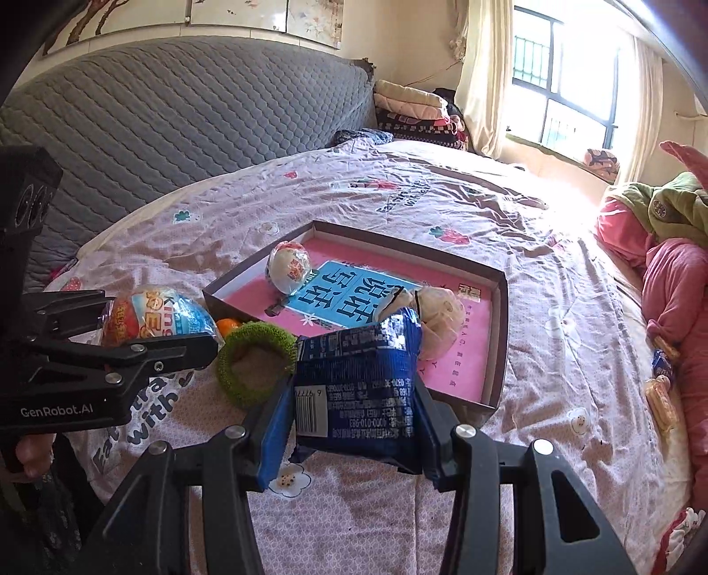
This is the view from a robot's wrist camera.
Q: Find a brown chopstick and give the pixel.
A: This photo doesn't show any brown chopstick.
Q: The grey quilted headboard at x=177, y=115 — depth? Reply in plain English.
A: The grey quilted headboard at x=177, y=115 sits 522 millimetres from the camera.
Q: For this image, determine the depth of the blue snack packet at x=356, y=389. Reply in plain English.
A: The blue snack packet at x=356, y=389 lies at roughly 99 millimetres from the camera.
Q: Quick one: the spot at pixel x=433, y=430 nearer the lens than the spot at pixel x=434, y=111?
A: Yep
